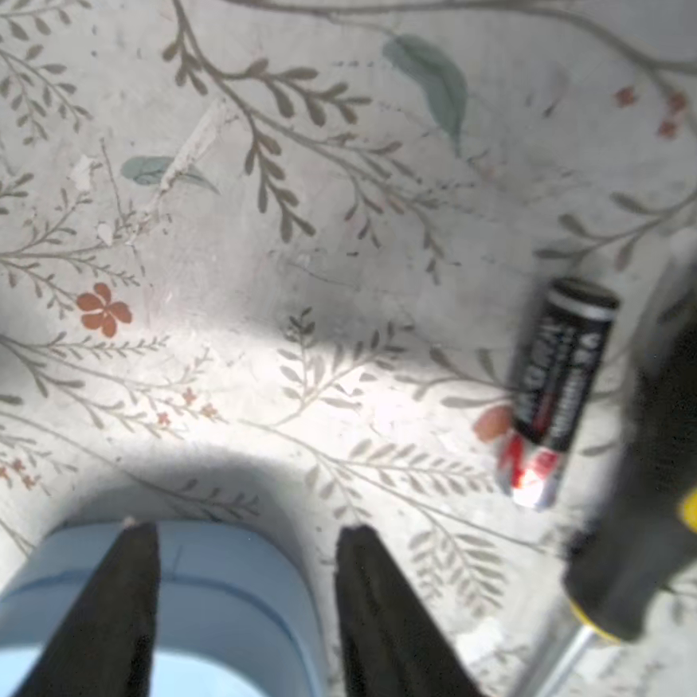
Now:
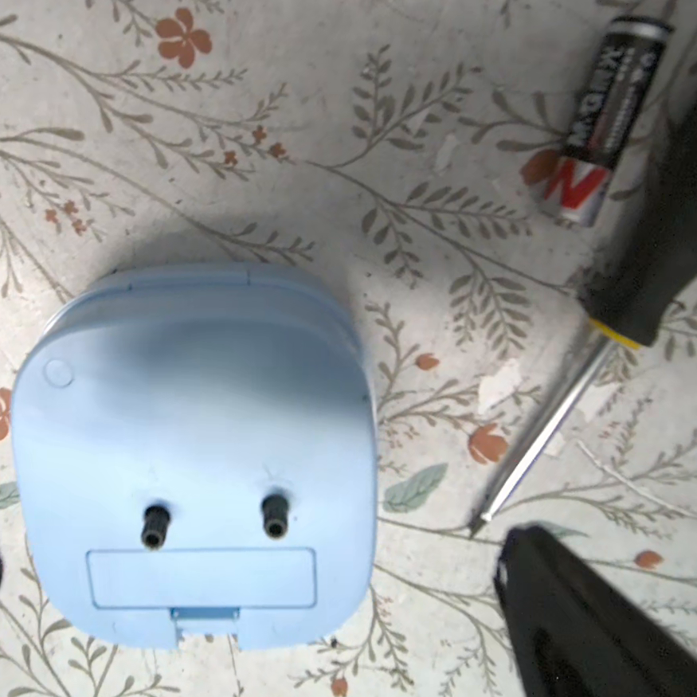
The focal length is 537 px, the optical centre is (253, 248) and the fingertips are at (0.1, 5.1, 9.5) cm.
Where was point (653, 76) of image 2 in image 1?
[605, 345]
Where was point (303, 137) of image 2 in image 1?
[234, 398]
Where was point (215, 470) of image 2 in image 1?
out of view
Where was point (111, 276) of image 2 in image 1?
[61, 535]
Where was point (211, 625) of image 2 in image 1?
out of view
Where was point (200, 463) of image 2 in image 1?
out of view
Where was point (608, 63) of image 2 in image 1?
[549, 337]
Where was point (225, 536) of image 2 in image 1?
out of view
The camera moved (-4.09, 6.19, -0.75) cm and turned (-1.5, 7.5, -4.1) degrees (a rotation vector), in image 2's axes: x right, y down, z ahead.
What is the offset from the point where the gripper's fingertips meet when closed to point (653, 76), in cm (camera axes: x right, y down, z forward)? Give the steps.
Match in image 1: (605, 345)
Lens distortion: small
Without the rotation = (605, 345) rotated by (1.5, -7.5, 4.1) degrees = (504, 345)
Disparity in y = 345 - 76 = 269 px
Pixels from centre = 345 - 248 = 97 px
Depth = (focal length · move down - pixels from centre · move ahead) / disparity = (537 · 6.19 - 97 · (-0.75)) / 269 = (3324.03 - (-72.75)) / 269 = 3396.78 / 269 = 12.6 cm
Right of the camera ≈ 9.5 cm
Down from the camera ≈ -3.8 cm
From the fingertips = (right, down, depth) - fingertips = (9.5, -3.8, 12.6) - (0.1, 5.1, 9.5) = (9.4, -8.9, 3.1) cm
Between the fingers? no
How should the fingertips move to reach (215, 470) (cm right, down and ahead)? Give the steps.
Match in image 1: out of view, so can't triangulate
Estimated depth ≈ 13.0 cm
Right of the camera ≈ -0.9 cm
Down from the camera ≈ 5.0 cm
From the fingertips = (right, down, depth) - fingertips = (-0.9, 5.0, 13.0) - (0.1, 5.1, 9.5) = (-1.0, -0.1, 3.5) cm
Between the fingers? no
